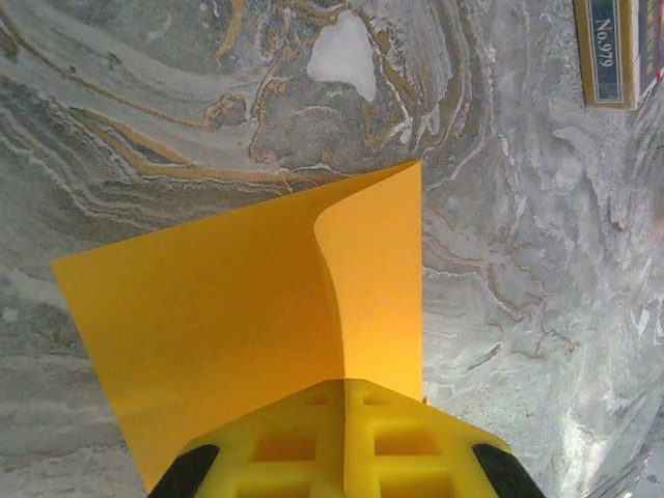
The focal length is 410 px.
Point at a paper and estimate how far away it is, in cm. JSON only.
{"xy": [209, 319], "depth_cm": 9.7}
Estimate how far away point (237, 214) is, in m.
0.09
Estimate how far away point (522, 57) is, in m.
0.14
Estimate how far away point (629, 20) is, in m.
0.14
